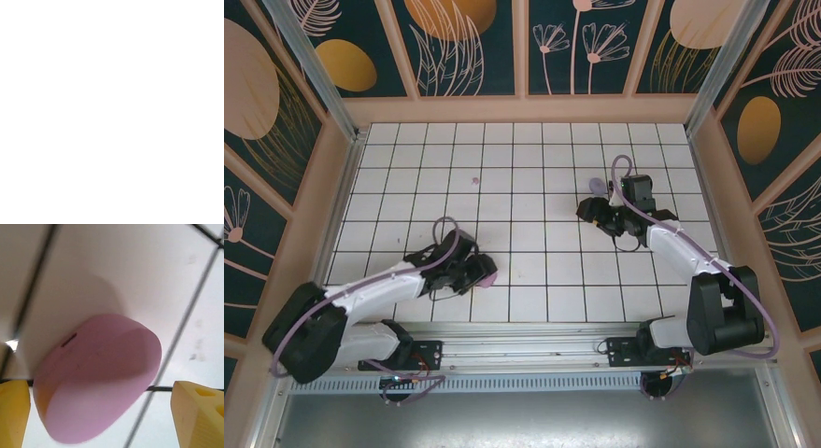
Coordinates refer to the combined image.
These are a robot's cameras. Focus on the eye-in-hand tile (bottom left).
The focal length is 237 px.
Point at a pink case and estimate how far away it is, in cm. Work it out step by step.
Position in the image: (98, 383)
Edges: (44, 425), (143, 325)
Span in the image = √((143 - 44)² + (425 - 325)²) = 141 px
Physical span ≈ 5.3 cm
Distance from the camera = focal length · physical span / span in the image = 237 · 5.3 / 141 = 8.9 cm
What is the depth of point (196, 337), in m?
0.161
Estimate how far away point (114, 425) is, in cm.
14.6
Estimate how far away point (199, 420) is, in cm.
6.9
